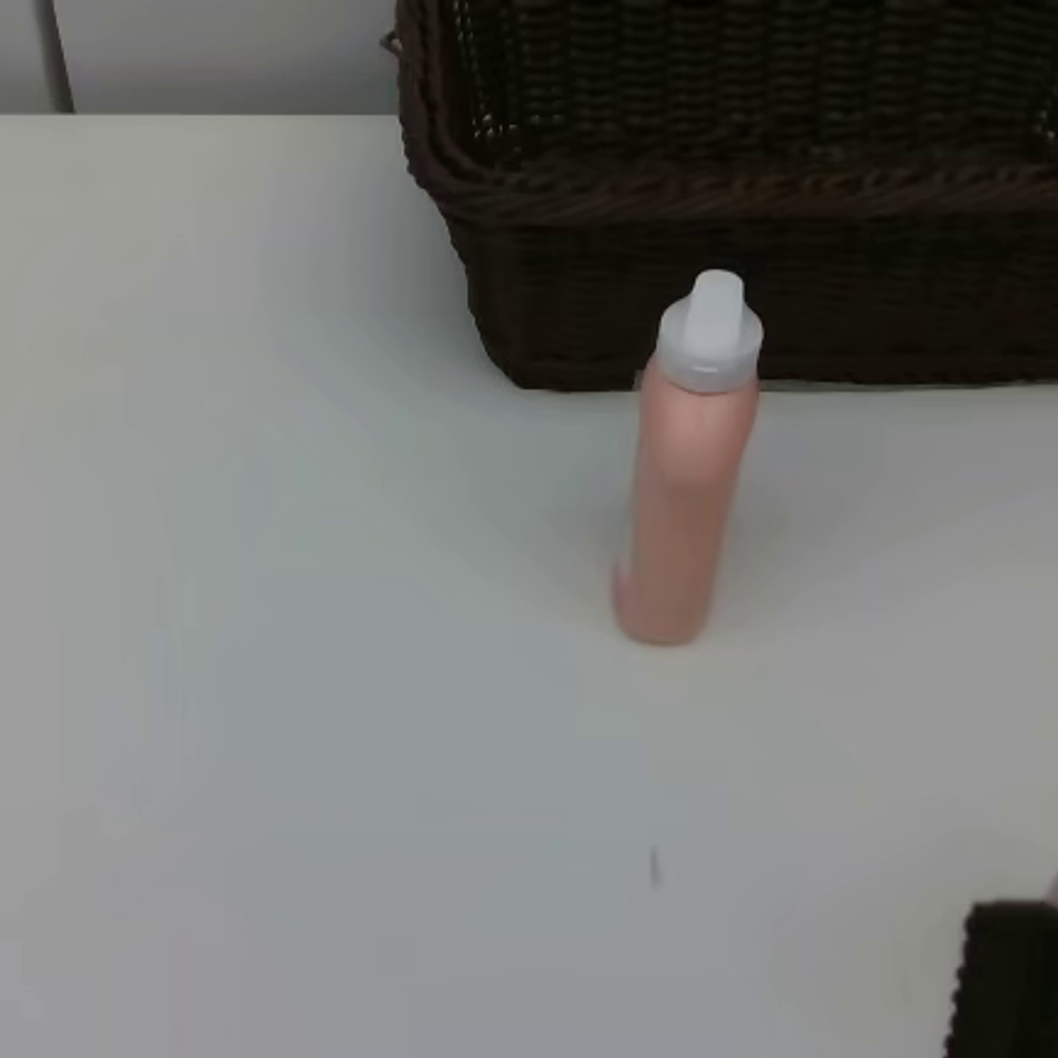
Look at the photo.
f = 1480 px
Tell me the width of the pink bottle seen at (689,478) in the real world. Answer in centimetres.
about 2.9cm
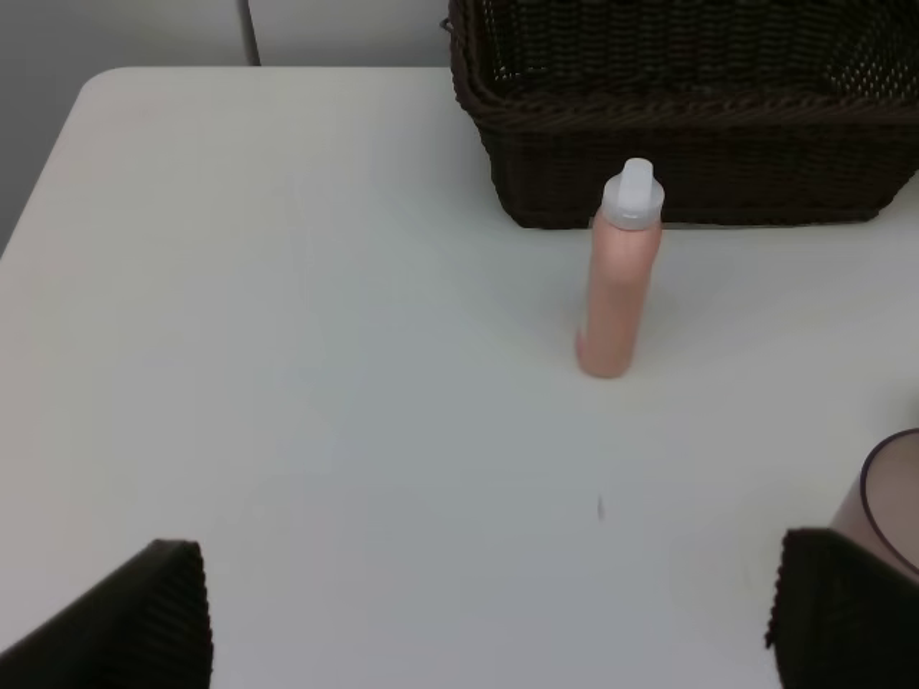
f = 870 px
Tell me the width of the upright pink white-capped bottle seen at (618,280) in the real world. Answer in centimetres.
about 2.9cm
